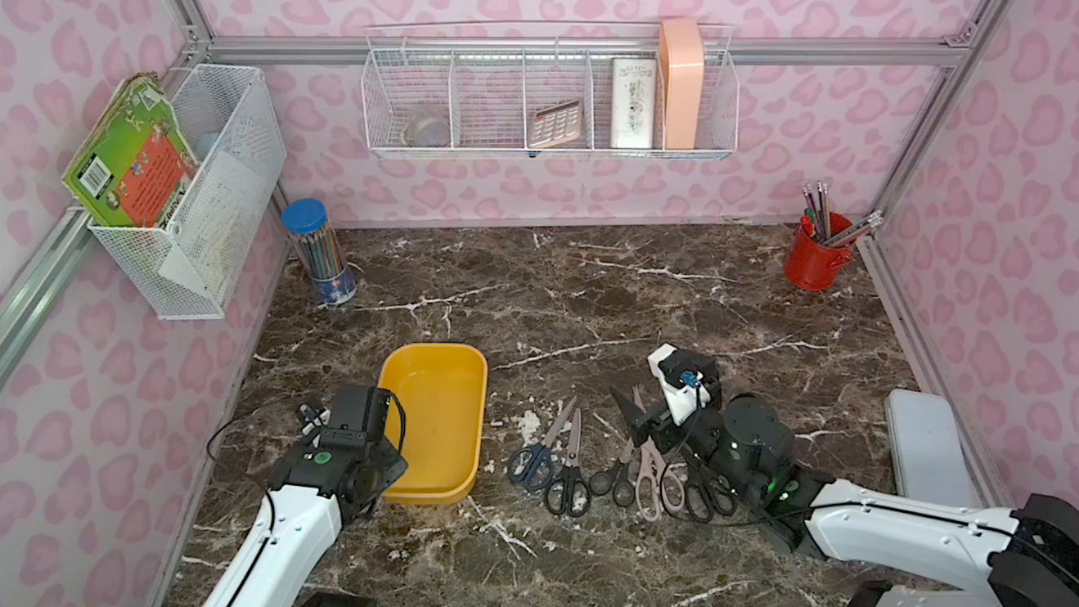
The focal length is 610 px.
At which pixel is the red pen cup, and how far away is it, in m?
(811, 262), 1.107 m
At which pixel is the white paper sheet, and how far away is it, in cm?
(220, 218), 86.0 cm
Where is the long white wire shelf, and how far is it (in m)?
(472, 91), 1.024 m
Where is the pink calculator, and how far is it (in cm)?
(555, 124), 96.0 cm
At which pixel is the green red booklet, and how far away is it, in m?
(132, 162), 0.730 m
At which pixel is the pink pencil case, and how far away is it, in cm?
(682, 39), 83.6 cm
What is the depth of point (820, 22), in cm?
96.2
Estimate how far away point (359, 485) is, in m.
0.61
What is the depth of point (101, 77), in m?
0.77
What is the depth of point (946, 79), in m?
1.00
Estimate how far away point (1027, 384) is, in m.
0.90
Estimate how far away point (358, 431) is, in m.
0.65
